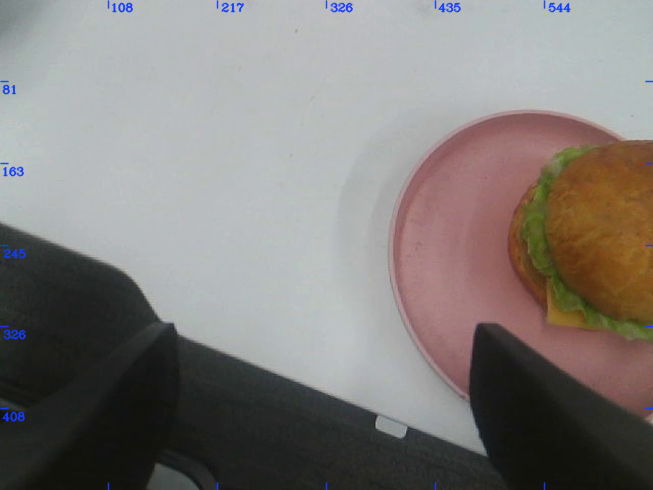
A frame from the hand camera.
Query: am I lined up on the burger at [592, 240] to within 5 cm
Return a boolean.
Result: False
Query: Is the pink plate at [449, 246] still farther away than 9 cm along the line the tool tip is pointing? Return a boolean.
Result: True
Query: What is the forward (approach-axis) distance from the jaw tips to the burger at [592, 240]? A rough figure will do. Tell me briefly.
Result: That'd be 11 cm.
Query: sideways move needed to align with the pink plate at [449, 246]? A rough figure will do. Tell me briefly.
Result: Roughly 9 cm right for the pink plate at [449, 246].
